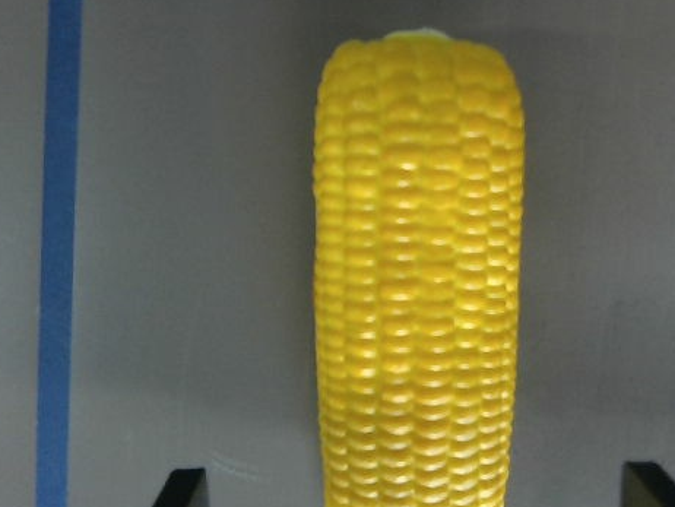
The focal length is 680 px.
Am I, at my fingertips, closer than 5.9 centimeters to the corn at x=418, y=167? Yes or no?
No
